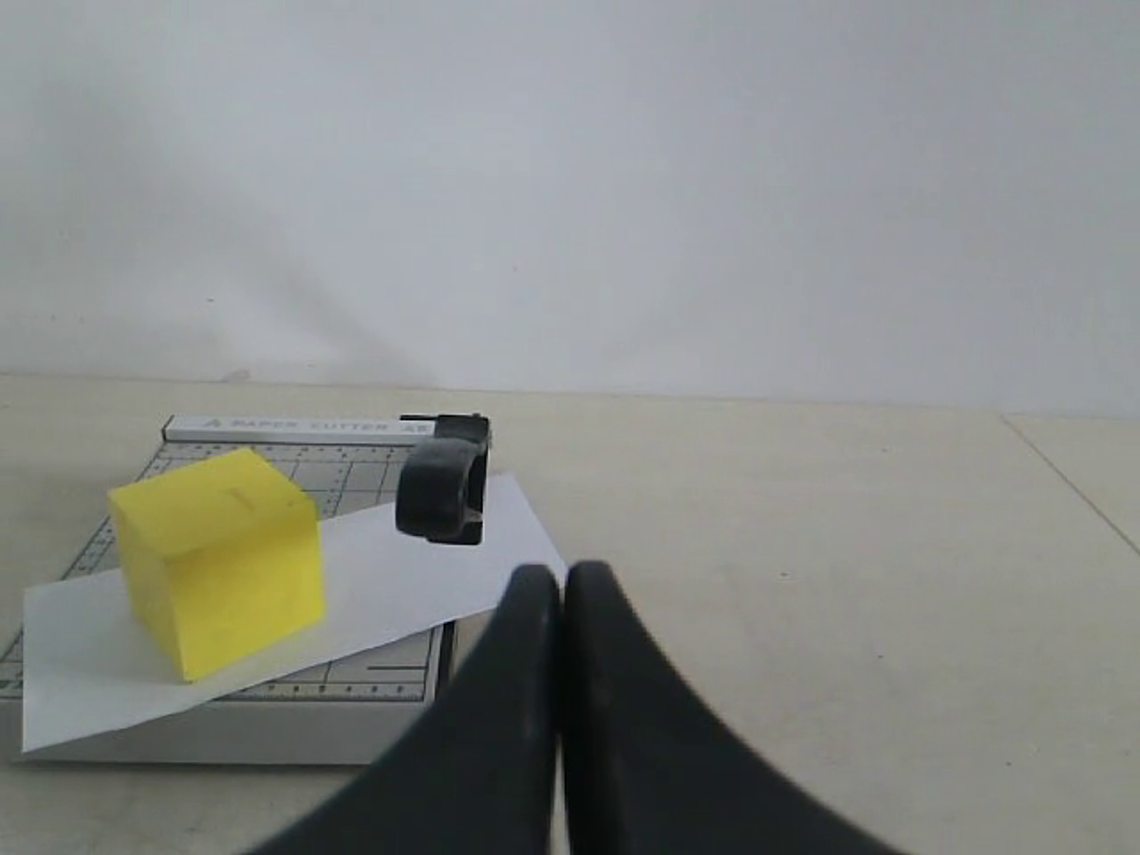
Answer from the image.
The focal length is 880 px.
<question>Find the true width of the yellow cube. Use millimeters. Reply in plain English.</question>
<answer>81 mm</answer>
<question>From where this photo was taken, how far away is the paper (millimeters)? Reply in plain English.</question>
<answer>The paper sits about 348 mm away.</answer>
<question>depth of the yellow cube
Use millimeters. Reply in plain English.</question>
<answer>337 mm, roughly.</answer>
